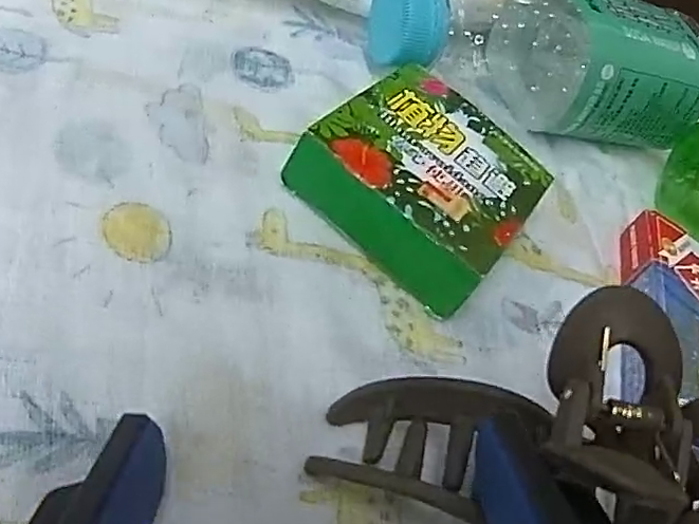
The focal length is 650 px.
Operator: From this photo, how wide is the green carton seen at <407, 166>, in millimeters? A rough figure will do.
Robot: Approximately 57 mm
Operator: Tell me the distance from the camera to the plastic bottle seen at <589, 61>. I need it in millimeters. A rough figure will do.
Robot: Approximately 192 mm
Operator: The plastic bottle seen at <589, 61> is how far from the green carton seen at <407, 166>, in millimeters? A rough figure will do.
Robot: Approximately 80 mm
